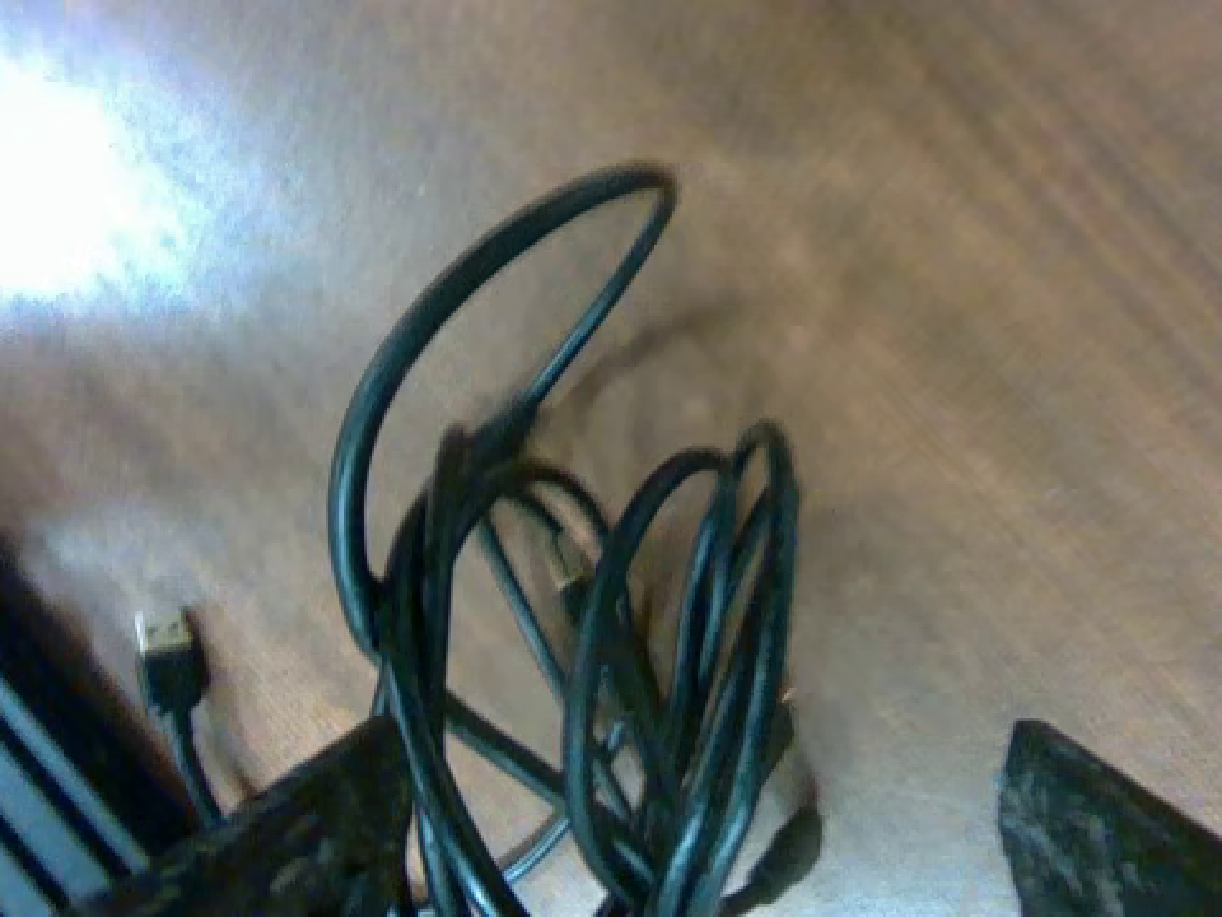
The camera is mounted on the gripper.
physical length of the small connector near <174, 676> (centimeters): 3.2
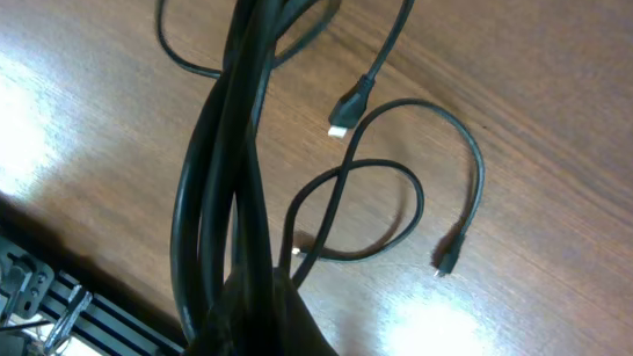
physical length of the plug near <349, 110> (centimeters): 6.0
